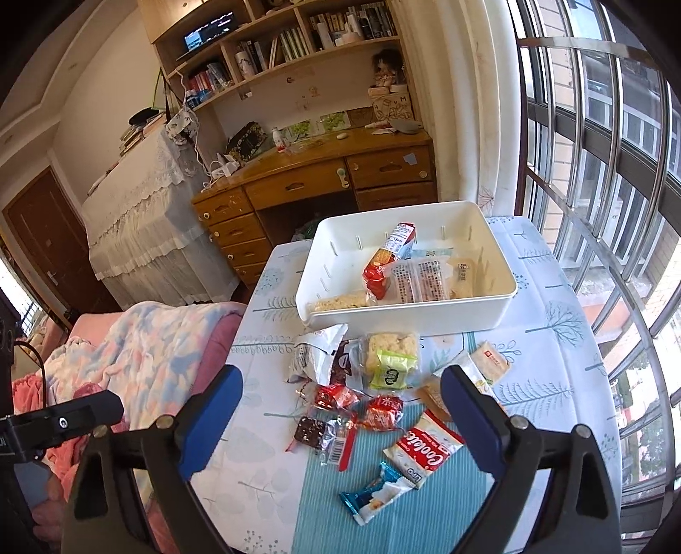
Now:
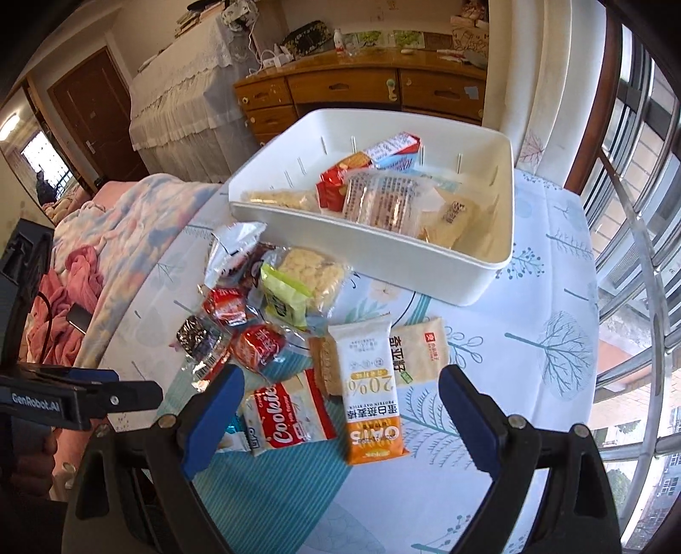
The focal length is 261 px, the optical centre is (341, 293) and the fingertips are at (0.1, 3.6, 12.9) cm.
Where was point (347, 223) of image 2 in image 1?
[408, 305]
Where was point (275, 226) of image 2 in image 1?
[353, 323]
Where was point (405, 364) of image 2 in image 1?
[484, 375]
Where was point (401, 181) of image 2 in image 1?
[430, 264]
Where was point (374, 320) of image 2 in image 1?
[457, 358]
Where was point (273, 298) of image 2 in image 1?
[388, 371]
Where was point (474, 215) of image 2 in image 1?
[474, 268]
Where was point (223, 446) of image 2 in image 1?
[393, 495]
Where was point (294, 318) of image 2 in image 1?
[402, 381]
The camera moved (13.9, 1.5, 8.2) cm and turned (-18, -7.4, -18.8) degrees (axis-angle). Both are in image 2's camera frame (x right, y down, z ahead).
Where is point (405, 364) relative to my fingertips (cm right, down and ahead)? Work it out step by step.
Same point in image 1: (484, 375)
Lens distortion: too large to triangulate
Estimated depth ≈ 21.5 cm
Right of the camera ≈ 5.6 cm
Down from the camera ≈ 6.1 cm
From the fingertips = (right, down, depth) − fingertips = (5.6, 6.1, 21.5) − (0.1, 3.6, 12.9) = (5.5, 2.5, 8.6) cm
Between the fingers? no
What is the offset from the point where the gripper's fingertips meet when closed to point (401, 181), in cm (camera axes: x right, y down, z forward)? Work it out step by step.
Same point in image 1: (430, 264)
Lens distortion: small
Without the rotation = (430, 264) rotated by (18, 7.4, 18.8) degrees = (497, 214)
Shift in x = 497 − 401 = 96 px
Pixels from centre = 497 − 341 = 156 px
Depth = (focal length × move right − pixels from centre × move ahead) / shift = (261 × 13.9 − 156 × 8.2) / 96 = (3627.9 − 1279.2) / 96 = 2348.7 / 96 = 24.5 cm
Right of the camera ≈ 6.1 cm
Down from the camera ≈ -11.5 cm
From the fingertips = (right, down, depth) − fingertips = (6.1, -11.5, 24.5) − (0.1, 3.6, 12.9) = (6.0, -15.1, 11.6) cm
Between the fingers? no
